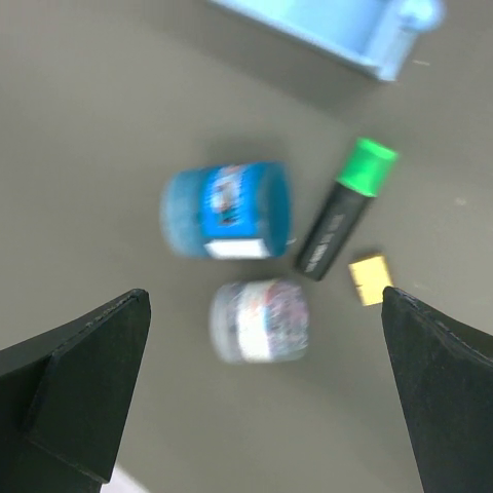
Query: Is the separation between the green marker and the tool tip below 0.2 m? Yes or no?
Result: yes
